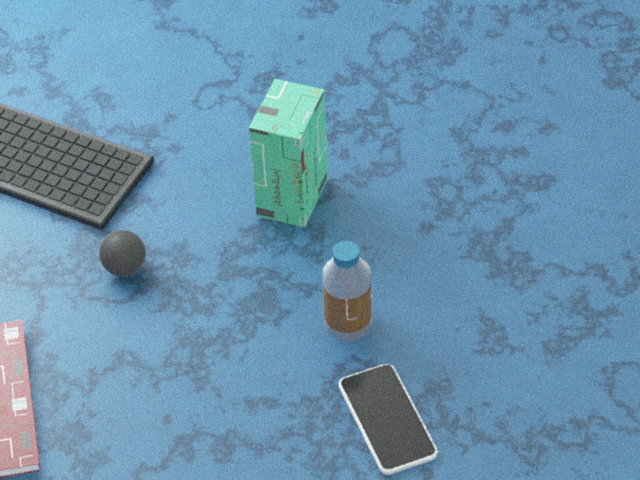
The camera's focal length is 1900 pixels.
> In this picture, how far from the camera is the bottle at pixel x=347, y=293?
approx. 2.16m
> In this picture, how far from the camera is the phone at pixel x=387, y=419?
approx. 2.14m
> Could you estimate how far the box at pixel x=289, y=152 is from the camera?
approx. 2.25m
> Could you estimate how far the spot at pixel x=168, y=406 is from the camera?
approx. 2.17m
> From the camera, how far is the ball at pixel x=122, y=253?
approx. 2.26m
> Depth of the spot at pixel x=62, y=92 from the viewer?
approx. 2.52m
